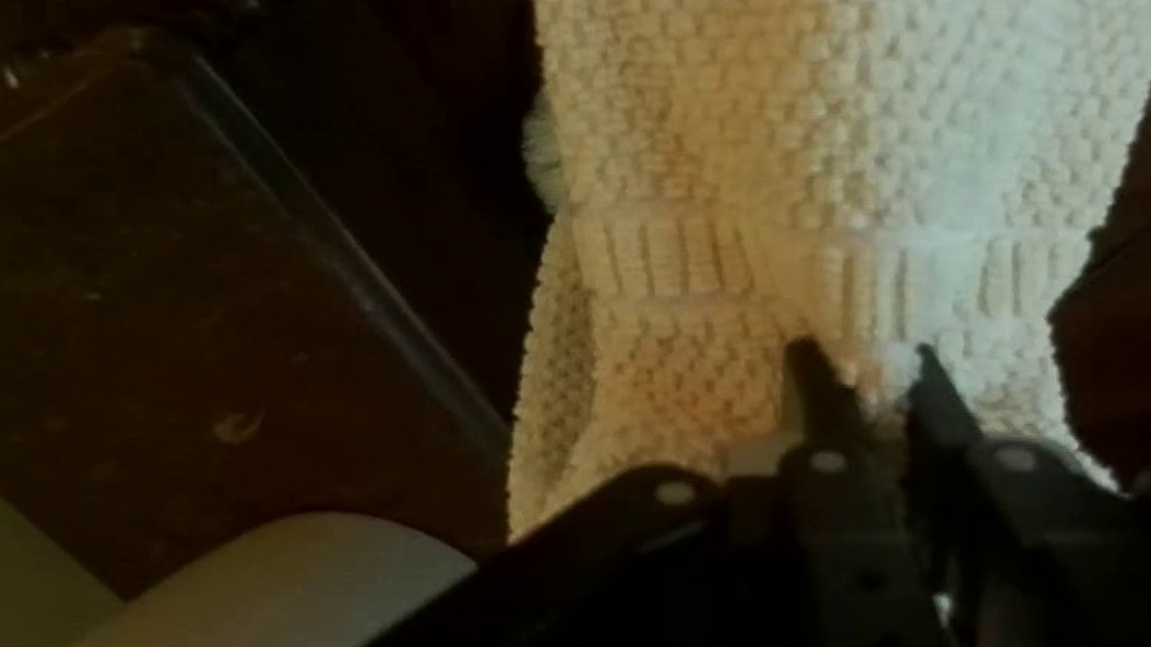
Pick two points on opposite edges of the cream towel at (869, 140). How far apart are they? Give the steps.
True size ≈ 9.1 cm
Opposite edges: (556, 134), (1127, 146)
Size in the image = sqrt((1127 - 556)^2 + (146 - 134)^2) = 571 px
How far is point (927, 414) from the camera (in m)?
0.15
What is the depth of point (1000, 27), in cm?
15.9
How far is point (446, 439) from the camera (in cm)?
41.0
